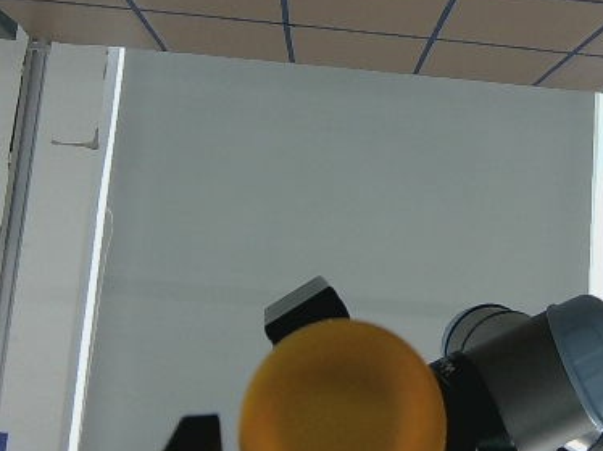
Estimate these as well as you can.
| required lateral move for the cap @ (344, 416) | left |
